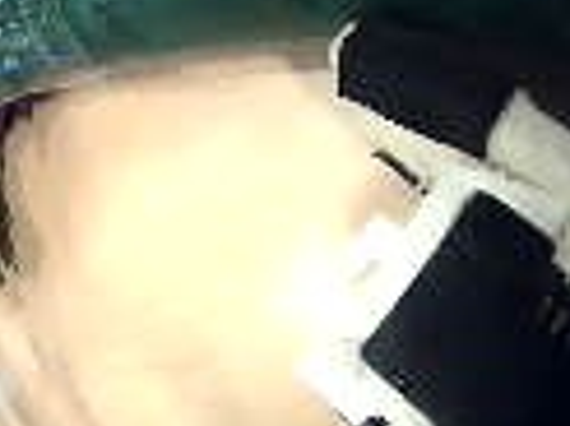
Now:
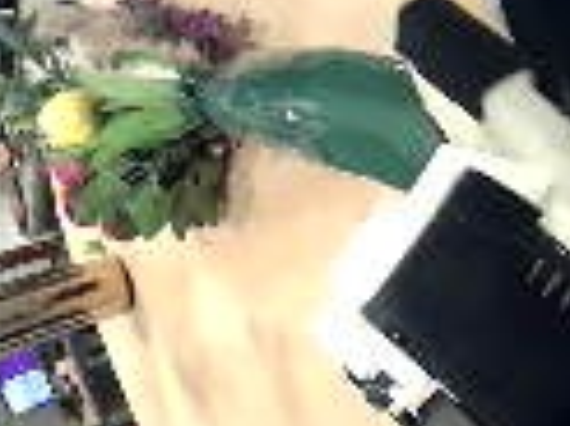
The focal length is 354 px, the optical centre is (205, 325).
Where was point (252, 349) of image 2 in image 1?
[52, 375]
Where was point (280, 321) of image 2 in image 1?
[61, 342]
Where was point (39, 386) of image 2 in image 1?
out of view
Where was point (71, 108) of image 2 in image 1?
out of view
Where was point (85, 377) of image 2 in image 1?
out of view
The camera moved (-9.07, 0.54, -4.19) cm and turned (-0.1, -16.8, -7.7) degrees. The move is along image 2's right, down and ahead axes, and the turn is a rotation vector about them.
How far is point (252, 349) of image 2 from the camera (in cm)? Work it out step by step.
Match in image 1: (52, 375)
Lens distortion: too large to triangulate
Depth ≈ 34.2 cm
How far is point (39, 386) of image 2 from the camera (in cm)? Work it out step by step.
Match in image 1: out of view, so can't triangulate
Depth ≈ 215.0 cm
